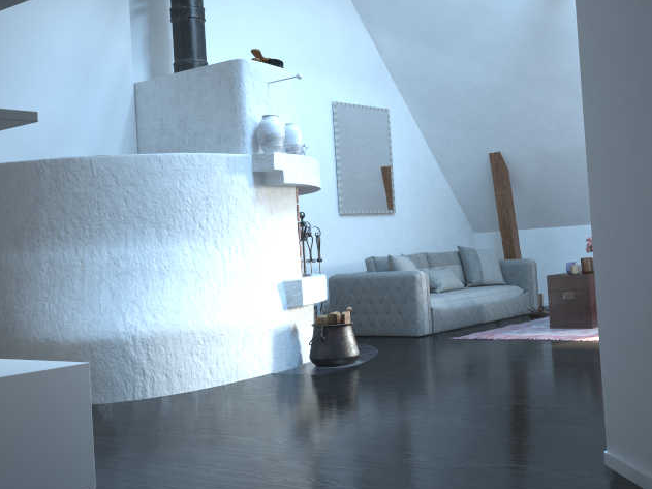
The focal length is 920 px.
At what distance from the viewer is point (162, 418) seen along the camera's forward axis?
16.8 feet

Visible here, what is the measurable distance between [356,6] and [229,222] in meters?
4.37

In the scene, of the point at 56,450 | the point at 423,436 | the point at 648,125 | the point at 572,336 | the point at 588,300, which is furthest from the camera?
the point at 588,300

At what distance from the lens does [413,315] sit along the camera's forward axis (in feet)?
27.8

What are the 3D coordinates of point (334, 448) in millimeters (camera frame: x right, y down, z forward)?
(38, 886, 4020)

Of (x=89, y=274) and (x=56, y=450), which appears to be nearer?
(x=56, y=450)

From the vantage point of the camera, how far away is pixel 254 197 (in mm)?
6745

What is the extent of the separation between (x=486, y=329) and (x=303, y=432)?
4.62 metres

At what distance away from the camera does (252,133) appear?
6805 millimetres

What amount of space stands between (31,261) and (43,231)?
214 mm

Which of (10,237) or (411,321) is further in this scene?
(411,321)

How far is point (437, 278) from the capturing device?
9462 mm

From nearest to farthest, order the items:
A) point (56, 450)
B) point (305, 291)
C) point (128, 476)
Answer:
point (56, 450)
point (128, 476)
point (305, 291)

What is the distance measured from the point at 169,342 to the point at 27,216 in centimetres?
134

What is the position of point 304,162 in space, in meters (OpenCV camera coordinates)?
(-0.16, -0.63, 7.06)

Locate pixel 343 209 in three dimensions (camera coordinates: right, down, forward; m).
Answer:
(0.19, -0.37, 9.67)

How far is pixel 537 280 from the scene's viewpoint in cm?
1113

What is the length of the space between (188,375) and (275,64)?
256 centimetres

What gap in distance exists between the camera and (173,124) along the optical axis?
284 inches

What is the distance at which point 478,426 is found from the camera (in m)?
4.24

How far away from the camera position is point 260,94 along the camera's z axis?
6.90 m

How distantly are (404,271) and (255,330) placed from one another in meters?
2.42

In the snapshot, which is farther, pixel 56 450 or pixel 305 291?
pixel 305 291
